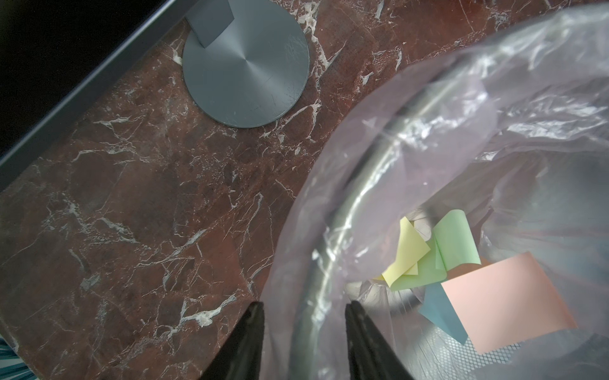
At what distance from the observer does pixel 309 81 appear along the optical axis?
34.5 cm

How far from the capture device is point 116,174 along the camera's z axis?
0.333 m

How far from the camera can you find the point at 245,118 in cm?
32.9

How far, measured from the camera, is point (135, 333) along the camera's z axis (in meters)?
0.318

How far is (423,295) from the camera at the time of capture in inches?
10.74

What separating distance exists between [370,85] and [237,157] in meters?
0.240

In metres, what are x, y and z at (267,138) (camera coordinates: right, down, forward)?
(-0.058, -0.076, 0.338)

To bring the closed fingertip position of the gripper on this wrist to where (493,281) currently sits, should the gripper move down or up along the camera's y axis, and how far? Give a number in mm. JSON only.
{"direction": "down", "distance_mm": 22}

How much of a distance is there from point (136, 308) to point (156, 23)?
1.174 ft

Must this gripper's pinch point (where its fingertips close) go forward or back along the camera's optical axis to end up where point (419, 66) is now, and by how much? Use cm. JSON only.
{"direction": "back", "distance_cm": 2.5}

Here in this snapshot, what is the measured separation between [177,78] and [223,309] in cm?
34.9

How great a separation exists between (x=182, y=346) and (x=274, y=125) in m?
0.343

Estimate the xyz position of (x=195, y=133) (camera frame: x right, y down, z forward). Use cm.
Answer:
(-17.2, -8.3, 33.8)

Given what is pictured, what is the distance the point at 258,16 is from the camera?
1.103 feet

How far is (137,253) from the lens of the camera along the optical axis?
12.82 inches

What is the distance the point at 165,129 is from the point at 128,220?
0.473ft

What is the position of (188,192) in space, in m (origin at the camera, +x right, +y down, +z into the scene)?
(-0.180, 0.004, 0.332)

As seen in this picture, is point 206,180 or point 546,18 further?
point 206,180

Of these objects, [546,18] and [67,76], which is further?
[67,76]

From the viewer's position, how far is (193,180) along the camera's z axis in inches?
13.12

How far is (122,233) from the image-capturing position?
12.90 inches

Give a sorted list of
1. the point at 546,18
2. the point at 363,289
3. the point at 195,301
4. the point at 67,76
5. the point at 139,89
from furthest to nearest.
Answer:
1. the point at 139,89
2. the point at 195,301
3. the point at 363,289
4. the point at 67,76
5. the point at 546,18

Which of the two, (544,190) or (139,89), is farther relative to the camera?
(139,89)

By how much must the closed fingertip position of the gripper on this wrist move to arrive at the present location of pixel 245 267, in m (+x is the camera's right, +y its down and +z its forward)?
(-0.090, 0.061, 0.230)

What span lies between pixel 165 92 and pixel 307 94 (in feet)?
0.747

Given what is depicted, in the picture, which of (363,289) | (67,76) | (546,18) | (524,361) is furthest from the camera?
(363,289)

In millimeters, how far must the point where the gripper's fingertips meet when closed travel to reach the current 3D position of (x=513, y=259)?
195
